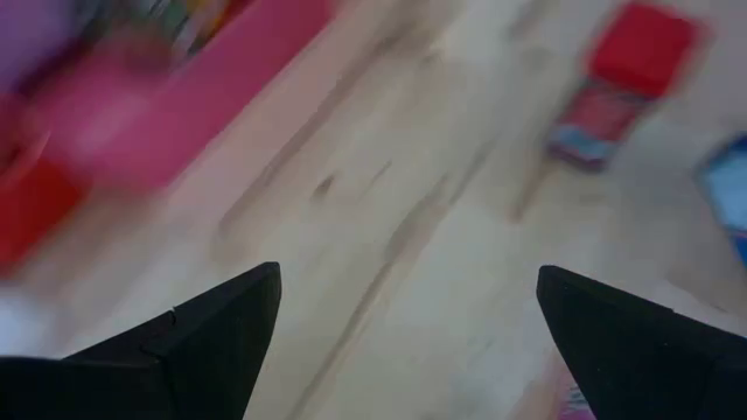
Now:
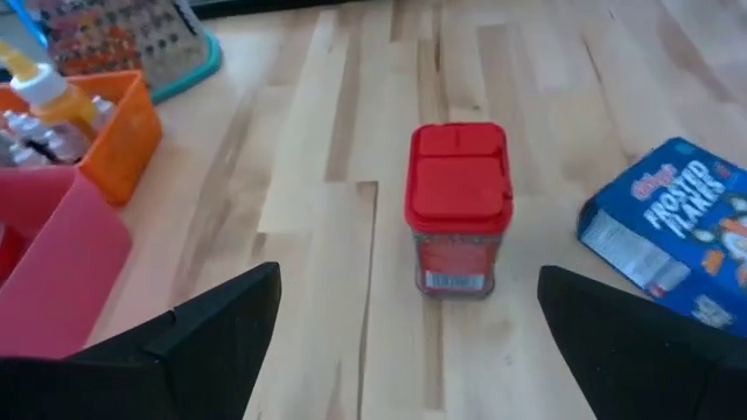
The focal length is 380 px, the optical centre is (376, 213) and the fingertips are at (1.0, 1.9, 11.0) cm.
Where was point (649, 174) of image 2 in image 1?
out of view
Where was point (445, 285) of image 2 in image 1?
[570, 142]
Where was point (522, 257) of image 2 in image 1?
[634, 168]
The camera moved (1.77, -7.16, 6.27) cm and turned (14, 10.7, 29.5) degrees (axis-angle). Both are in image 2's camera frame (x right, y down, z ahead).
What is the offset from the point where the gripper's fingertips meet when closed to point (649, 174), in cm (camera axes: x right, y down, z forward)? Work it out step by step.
In image 1: out of view, so can't triangulate
Depth by eye ≈ 20.9 cm
Right of the camera ≈ 15.2 cm
Down from the camera ≈ -2.2 cm
From the fingertips = (right, down, depth) − fingertips = (15.2, -2.2, 20.9) − (1.0, 1.9, 11.0) = (14.2, -4.1, 9.9) cm
If I closed now, would that point be between the fingertips? no
